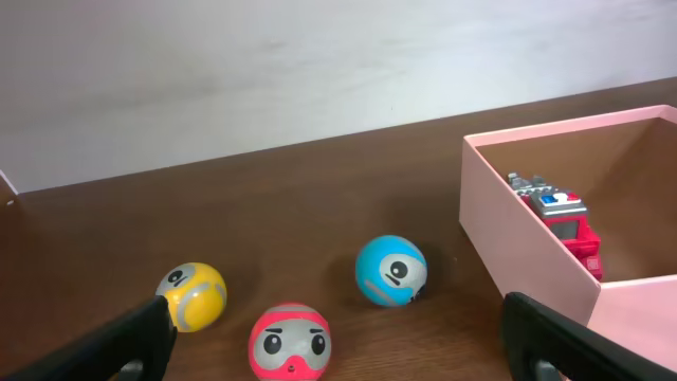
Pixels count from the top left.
Should an alarm that triggers when the yellow ball at (191, 287) is left of the gripper in the camera view stay silent?
(A) no (B) yes
A
Hauling the yellow ball at (191, 287) over to the blue ball at (391, 266), which side of the yellow ball at (191, 287) is the trailing side, right or left?
(A) right (B) left
B
